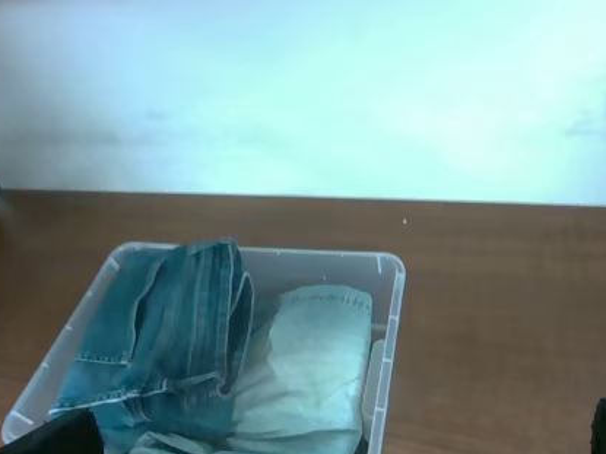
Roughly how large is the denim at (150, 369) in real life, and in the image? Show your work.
Actual size ≈ 22.5 cm
Edges: (137, 437), (174, 248)
Apparent size = sqrt((174 - 137)^2 + (437 - 248)^2) = 193 px
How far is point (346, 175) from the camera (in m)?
0.795
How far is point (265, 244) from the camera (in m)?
0.785
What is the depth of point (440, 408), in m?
0.560
